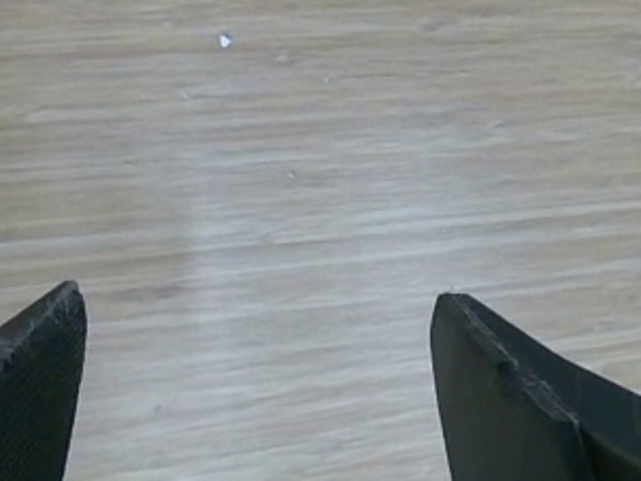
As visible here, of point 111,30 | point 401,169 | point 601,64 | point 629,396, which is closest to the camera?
point 629,396

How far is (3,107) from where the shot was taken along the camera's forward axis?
0.310m

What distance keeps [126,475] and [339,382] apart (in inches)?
3.73

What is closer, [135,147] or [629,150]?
[135,147]

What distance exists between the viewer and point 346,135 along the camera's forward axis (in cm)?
35.1

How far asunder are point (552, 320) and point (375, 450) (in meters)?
0.100

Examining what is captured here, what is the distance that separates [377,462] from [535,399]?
28.0cm

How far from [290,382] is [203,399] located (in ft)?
0.121

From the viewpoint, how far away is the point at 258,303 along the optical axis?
1.131 feet

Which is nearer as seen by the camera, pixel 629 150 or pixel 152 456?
pixel 152 456

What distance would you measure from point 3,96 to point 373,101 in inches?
5.89

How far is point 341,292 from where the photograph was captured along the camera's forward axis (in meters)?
0.355

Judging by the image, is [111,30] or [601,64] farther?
[601,64]

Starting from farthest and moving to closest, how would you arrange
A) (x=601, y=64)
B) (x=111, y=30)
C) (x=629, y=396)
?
(x=601, y=64) → (x=111, y=30) → (x=629, y=396)

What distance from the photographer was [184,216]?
0.333m

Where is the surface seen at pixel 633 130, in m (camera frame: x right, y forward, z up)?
(0.145, 0.393, 0.051)

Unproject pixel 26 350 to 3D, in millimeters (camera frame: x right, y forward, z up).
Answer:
(-39, 109, -14)

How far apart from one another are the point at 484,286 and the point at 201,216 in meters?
0.130

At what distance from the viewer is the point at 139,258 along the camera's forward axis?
329mm

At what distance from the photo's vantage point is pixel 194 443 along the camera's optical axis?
340 millimetres

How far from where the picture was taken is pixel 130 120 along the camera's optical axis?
12.78 inches

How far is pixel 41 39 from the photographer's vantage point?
1.027 ft

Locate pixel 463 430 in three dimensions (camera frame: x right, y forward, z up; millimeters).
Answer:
(21, 127, -28)
